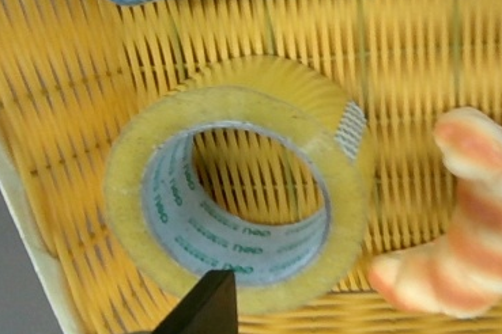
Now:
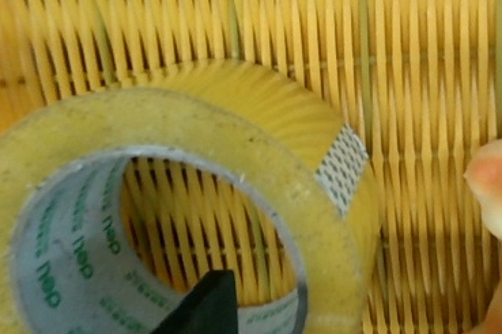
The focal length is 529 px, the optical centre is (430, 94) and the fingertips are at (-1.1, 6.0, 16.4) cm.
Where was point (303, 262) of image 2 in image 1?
[328, 192]
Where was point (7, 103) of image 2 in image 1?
[110, 86]
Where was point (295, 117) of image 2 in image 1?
[316, 96]
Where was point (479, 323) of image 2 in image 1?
[444, 231]
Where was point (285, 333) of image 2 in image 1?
[314, 238]
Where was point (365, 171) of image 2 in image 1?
[364, 132]
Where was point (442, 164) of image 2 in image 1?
[417, 125]
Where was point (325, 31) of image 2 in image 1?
[334, 35]
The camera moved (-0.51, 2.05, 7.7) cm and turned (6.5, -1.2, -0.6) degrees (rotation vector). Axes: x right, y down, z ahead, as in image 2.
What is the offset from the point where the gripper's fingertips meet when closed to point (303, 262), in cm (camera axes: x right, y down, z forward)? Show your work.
Match in image 1: (328, 192)
Lens distortion: small
With the camera's turn undone = (328, 192) rotated by (-6.5, 1.2, 0.6) degrees = (335, 254)
Shift in x = 335 - 303 = 32 px
Pixels from centre = 335 - 430 = -95 px
Depth = (focal length * move right - pixels from centre * move ahead) / shift = (529 * (-0.51) - (-95) * 7.7) / 32 = (-269.79 - (-731.5)) / 32 = 461.71 / 32 = 14.4 cm
Right of the camera = (x - centre x) * depth / focal length = (303 - 430) * 14.4 / 529 = -3.5 cm
Down from the camera = (y - centre y) * depth / focal length = (262 - 94) * 14.4 / 529 = 4.6 cm
From the fingertips = (right, down, depth) - fingertips = (-3.5, 4.6, 14.4) - (-1.1, 6.0, 16.4) = (-2.4, -1.4, -2.0) cm
Between the fingers? maybe
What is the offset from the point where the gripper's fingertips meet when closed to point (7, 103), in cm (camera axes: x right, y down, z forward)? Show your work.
Match in image 1: (110, 86)
Lens distortion: small
With the camera's turn undone = (110, 86) rotated by (-6.5, 1.2, 0.6) degrees = (123, 143)
Shift in x = 123 - 7 = 116 px
Pixels from centre = 123 - 430 = -307 px
Depth = (focal length * move right - pixels from centre * move ahead) / shift = (529 * (-0.51) - (-307) * 7.7) / 116 = (-269.79 - (-2363.9)) / 116 = 2094.11 / 116 = 18.1 cm
Right of the camera: about -14.7 cm
Down from the camera: about 0.3 cm
From the fingertips = (right, down, depth) - fingertips = (-14.7, 0.3, 18.1) - (-1.1, 6.0, 16.4) = (-13.6, -5.7, 1.7) cm
Between the fingers? no
